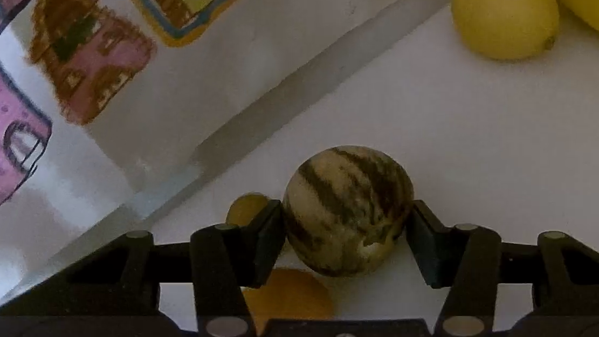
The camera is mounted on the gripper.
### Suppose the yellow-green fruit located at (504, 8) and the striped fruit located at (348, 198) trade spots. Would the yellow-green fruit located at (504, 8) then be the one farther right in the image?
no

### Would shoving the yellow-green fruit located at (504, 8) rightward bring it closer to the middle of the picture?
no

